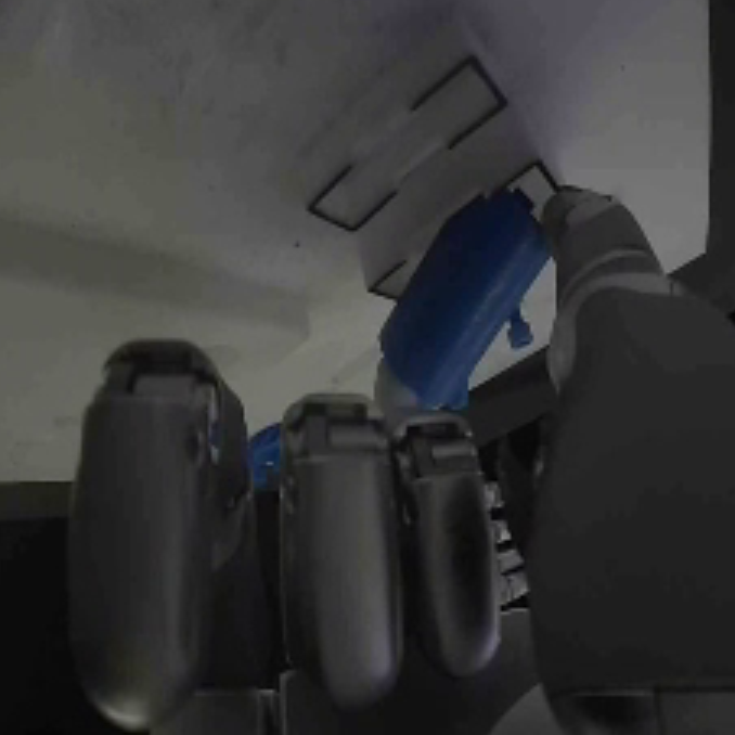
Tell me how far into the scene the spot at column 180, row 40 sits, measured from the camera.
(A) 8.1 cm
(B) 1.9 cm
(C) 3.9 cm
A
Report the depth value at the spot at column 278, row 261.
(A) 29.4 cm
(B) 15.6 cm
B
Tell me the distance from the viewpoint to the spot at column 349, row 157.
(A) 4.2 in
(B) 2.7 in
A
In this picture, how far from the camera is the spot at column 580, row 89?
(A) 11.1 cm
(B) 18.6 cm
A
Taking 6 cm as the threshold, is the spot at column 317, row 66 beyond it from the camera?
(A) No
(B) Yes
B
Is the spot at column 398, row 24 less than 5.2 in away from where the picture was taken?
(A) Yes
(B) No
A
